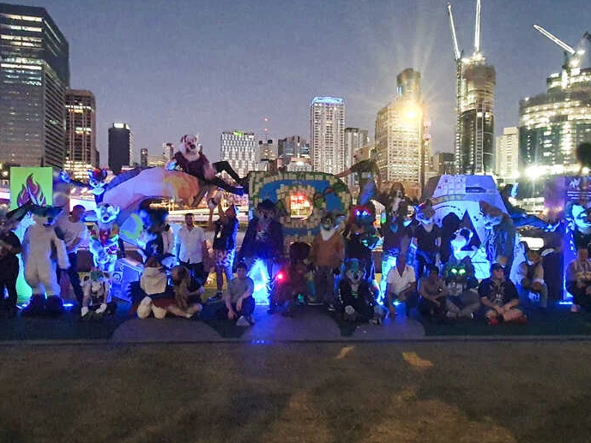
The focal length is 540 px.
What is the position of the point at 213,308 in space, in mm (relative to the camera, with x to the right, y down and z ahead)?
(-1344, 1428, 8686)

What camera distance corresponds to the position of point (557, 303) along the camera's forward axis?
9.54 meters

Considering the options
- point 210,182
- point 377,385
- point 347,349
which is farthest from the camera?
point 210,182

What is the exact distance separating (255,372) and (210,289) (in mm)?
5761

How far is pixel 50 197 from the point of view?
30.8ft

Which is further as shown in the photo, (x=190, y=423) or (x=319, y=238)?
(x=319, y=238)

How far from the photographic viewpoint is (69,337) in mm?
6906

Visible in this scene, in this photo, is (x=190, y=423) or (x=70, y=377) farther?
(x=70, y=377)

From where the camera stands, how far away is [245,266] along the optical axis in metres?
8.31

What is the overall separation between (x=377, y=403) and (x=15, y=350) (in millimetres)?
4382

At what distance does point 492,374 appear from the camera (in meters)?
5.68

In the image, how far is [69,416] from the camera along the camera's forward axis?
4338 millimetres

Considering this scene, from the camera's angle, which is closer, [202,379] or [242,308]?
[202,379]

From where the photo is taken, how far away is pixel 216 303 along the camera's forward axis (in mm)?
8930

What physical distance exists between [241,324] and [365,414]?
3.53m

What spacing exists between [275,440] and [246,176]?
7318 millimetres

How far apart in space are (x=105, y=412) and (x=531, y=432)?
135 inches

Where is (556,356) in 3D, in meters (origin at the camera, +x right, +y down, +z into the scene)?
(3.10, 1.62, 6.45)

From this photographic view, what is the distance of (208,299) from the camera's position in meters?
9.38

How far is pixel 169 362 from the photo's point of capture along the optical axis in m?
5.98

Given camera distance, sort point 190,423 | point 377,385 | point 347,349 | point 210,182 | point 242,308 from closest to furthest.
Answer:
point 190,423
point 377,385
point 347,349
point 242,308
point 210,182

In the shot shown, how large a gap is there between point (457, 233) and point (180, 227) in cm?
464

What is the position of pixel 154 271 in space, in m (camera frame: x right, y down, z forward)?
(-2.12, 0.75, 8.03)
